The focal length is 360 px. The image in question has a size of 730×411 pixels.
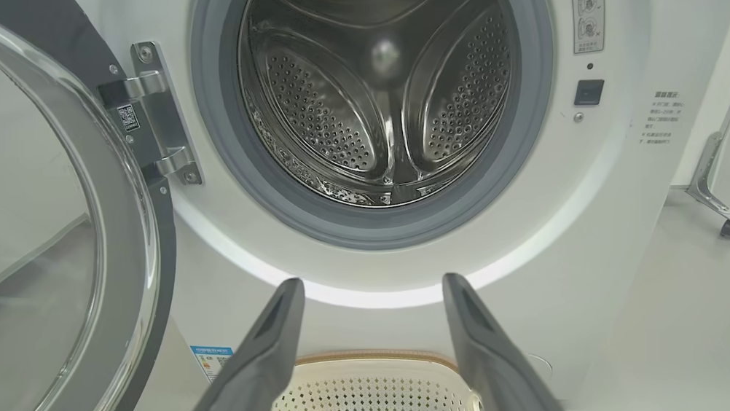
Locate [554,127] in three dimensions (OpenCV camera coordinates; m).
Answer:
(0.188, -0.078, 0.365)

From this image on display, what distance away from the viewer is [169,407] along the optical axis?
1.944ft

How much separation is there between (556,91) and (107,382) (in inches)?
16.83

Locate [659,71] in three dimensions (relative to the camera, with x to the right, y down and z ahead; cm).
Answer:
(25.5, -11.7, 31.5)

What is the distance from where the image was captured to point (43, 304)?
0.754 ft

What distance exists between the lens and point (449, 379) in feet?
1.54

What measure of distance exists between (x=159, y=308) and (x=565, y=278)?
420 mm

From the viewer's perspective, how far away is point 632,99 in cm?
33.1

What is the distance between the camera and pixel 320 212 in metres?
0.44

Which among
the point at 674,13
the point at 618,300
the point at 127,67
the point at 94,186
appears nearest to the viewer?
the point at 94,186

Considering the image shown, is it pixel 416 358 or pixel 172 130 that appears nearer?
pixel 172 130

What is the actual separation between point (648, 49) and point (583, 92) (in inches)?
2.21

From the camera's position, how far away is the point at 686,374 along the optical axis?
575 millimetres

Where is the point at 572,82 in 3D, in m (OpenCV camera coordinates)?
(0.194, -0.114, 0.344)

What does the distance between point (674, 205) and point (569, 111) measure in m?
1.06

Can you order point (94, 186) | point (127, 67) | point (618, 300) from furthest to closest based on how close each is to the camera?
point (618, 300) > point (127, 67) > point (94, 186)

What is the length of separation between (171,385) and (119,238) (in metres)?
0.53

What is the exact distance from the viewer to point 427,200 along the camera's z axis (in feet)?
1.43

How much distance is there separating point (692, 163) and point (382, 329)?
1092 mm

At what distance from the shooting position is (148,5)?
0.32 meters

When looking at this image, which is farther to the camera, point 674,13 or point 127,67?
point 127,67

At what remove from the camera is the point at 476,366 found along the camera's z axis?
0.08m

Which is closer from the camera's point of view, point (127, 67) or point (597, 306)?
point (127, 67)
